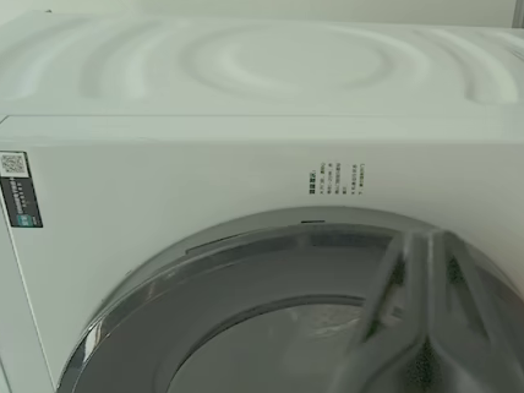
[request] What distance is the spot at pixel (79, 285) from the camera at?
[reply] 47.7 cm.
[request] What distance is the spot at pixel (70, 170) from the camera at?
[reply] 43.2 cm.
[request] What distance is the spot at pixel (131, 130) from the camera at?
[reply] 42.9 cm.
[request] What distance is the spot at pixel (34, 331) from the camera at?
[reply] 49.6 cm.
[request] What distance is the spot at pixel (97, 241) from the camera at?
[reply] 46.0 cm.
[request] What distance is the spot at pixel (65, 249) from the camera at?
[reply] 46.4 cm.
